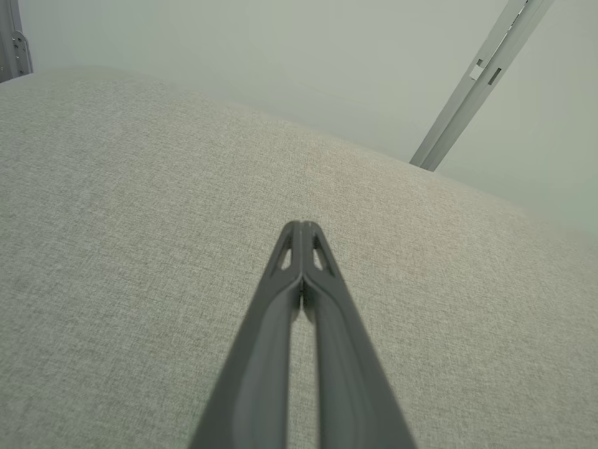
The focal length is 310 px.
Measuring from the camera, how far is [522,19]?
1.781 feet

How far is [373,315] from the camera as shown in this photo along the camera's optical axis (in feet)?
0.688

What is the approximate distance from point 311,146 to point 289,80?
36.4 cm

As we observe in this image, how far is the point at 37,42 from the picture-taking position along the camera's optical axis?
65.3cm

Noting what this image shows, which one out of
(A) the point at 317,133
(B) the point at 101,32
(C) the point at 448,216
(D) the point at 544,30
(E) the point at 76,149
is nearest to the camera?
(E) the point at 76,149

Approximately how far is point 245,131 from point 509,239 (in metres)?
0.324

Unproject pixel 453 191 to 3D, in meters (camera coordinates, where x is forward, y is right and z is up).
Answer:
(0.410, 0.208, 0.046)

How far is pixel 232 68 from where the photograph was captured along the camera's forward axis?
648 mm

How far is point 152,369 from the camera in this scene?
15.0cm

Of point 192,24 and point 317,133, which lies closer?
point 317,133

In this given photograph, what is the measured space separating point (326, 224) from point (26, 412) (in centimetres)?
21.4

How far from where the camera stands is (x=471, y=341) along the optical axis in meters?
0.219

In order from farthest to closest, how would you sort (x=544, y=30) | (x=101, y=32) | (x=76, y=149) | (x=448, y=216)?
(x=101, y=32) > (x=544, y=30) > (x=448, y=216) > (x=76, y=149)

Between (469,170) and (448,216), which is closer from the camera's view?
(448,216)

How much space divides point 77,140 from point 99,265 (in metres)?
0.139

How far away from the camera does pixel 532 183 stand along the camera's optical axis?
2.448 feet

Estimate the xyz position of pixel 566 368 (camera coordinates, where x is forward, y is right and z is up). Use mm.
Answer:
(230, 204, -110)

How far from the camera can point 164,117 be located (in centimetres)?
31.2

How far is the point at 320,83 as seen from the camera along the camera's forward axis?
651mm

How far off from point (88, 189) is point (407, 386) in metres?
0.250

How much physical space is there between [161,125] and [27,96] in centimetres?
13.7

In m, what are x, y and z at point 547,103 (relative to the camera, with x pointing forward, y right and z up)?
(0.630, 0.530, 0.258)

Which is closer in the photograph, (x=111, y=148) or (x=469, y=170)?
(x=111, y=148)
